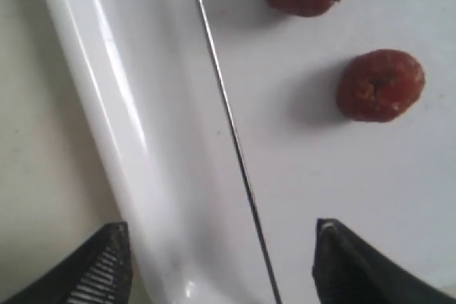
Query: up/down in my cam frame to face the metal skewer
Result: Needs to go up.
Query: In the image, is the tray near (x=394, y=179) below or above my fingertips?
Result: In the image, the tray near (x=394, y=179) is above the fingertips.
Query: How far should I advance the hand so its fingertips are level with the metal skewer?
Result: I'd say 4.2 cm.
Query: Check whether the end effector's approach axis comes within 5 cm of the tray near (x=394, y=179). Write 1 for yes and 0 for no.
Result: 0
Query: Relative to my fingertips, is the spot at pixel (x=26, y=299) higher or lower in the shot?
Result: In the shot, the spot at pixel (x=26, y=299) appears lower than the fingertips.
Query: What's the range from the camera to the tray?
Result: About 15.1 cm from the camera.
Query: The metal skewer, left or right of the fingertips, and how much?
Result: Should be 0.4 cm to the left.
